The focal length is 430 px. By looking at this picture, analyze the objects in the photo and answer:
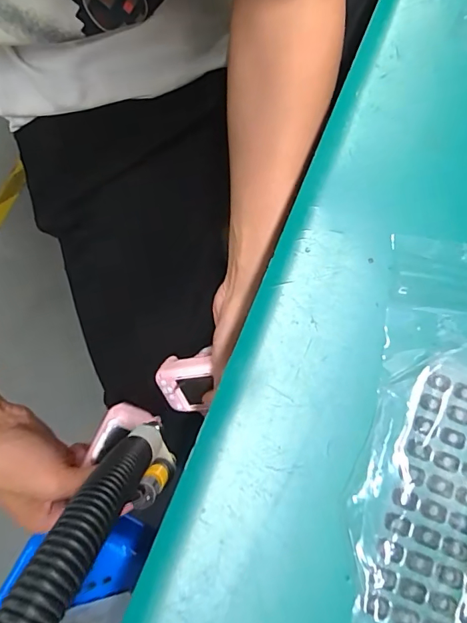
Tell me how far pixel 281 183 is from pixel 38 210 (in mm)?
272

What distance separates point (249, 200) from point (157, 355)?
212 millimetres

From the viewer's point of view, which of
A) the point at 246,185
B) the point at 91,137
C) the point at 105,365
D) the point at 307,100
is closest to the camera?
the point at 307,100

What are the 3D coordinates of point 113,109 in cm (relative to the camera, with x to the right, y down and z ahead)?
(-11.8, -20.4, 42.0)

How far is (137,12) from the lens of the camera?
0.325 metres

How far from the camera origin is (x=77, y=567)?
235 millimetres

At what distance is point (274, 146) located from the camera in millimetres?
305

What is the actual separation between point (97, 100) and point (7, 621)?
363mm

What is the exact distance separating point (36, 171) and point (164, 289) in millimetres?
174

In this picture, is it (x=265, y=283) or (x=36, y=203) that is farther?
(x=36, y=203)

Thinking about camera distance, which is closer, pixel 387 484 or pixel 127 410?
pixel 387 484

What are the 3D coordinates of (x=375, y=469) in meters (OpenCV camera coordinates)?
(0.064, 0.069, 0.199)

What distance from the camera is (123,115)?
0.425 m

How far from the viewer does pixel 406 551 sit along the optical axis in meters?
0.195

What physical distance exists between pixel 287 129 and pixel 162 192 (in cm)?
19.6

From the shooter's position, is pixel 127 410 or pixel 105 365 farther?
pixel 105 365

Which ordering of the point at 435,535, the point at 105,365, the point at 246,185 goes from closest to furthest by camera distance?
the point at 435,535
the point at 246,185
the point at 105,365

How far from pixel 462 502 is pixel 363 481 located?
0.045m

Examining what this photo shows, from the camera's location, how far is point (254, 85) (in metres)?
0.292

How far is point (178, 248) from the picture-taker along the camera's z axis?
0.472m

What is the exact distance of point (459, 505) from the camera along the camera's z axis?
0.644 ft

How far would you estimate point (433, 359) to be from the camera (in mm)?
204

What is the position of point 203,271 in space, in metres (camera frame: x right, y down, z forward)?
(-0.032, -0.048, 0.480)
